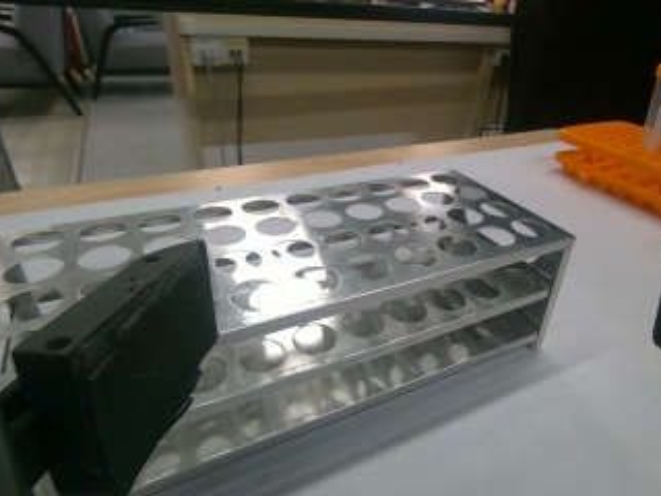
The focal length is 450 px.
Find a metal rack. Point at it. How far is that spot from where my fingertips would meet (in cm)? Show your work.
Where the fingertips would meet: pixel (426, 256), depth ≈ 11.2 cm
Metal rack: pixel (385, 277), depth ≈ 18.1 cm
Ahead = object depth − fingertip depth = 18.1 − 11.2 = 6.9 cm
Right of the fingertips ≈ -1.0 cm
Down from the fingertips ≈ 1.0 cm
Distance = √(ahead² + right² + down²) = √(6.9² + (-1.0)² + 1.0²) = 7.0 cm
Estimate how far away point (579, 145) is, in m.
0.49
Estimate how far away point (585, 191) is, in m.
0.48
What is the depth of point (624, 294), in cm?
31.7
